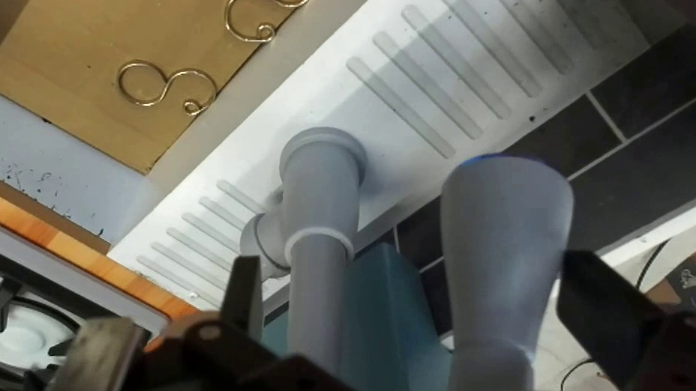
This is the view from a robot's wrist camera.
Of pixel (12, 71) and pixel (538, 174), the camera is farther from pixel (12, 71).
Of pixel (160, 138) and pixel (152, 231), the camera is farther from pixel (160, 138).
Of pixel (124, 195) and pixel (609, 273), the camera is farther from pixel (124, 195).
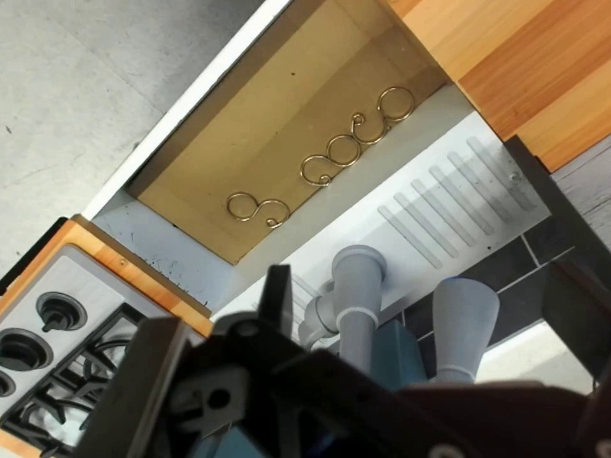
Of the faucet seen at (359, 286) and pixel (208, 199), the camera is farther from pixel (208, 199).
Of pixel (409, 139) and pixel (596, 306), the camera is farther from pixel (409, 139).
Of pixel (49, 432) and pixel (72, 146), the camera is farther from pixel (72, 146).
